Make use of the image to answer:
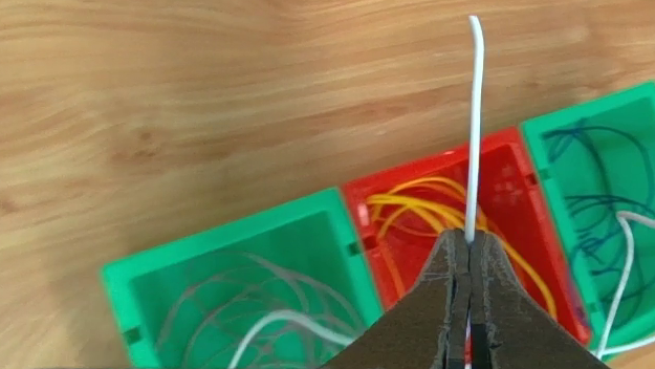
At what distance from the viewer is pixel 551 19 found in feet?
1.692

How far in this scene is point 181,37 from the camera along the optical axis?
44.1 cm

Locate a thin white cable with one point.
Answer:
(474, 118)

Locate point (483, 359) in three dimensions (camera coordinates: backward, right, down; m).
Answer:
(-0.081, 0.019, 0.021)

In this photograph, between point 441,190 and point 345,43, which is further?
point 345,43

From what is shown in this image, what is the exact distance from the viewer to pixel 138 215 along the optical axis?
42.2cm

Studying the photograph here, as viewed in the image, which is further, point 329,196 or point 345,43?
point 345,43

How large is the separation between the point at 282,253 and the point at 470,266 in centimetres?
32.0

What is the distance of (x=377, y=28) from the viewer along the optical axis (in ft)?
1.559

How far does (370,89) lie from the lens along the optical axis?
0.468 m

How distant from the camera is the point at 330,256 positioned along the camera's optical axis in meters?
0.387

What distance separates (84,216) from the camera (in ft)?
1.361

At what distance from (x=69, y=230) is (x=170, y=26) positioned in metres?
0.132

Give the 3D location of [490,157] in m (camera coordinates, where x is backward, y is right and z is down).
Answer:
(-0.412, 0.101, -0.016)

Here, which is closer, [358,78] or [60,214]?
[60,214]

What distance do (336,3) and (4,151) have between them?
215 millimetres

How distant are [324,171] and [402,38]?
0.369 feet

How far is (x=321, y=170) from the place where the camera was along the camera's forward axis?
0.453 m
